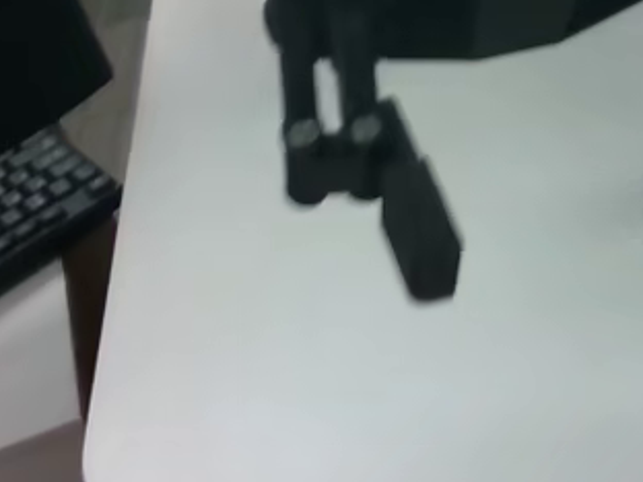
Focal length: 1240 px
The nearer to the camera, of the spot at 170,277 and the spot at 415,363, is the spot at 415,363.
The spot at 15,62 lies at roughly 0.745m from the camera.
The distance from the spot at 458,79 to the spot at 15,62 is 0.328m.
The depth at the spot at 458,79 is 0.512m.
Judging by eye, the spot at 524,332 is 0.405m from the camera.
The actual distance between the spot at 415,363 and the spot at 170,277 is close to 0.114m.
The camera sees the spot at 91,478 at a depth of 0.420m.
